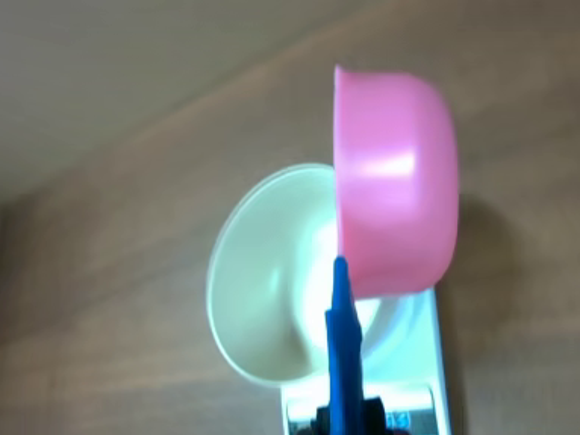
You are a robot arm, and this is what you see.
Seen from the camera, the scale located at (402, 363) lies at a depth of 39 cm.
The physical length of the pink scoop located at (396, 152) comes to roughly 7 cm.
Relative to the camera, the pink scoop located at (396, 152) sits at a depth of 14 cm.
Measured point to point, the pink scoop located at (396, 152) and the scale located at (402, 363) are 27 cm apart.
